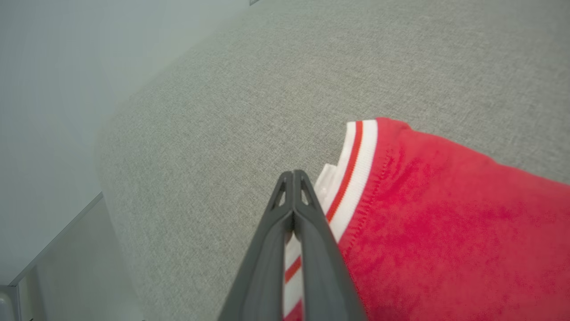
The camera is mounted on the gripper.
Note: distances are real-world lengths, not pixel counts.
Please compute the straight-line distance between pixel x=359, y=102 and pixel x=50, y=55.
71.3 centimeters
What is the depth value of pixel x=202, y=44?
35.6 centimeters
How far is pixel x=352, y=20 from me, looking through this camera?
24.1 centimeters
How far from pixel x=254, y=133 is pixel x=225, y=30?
26.2 centimeters
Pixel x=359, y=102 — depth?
16.9 centimeters
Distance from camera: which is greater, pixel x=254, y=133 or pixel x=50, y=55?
pixel x=50, y=55
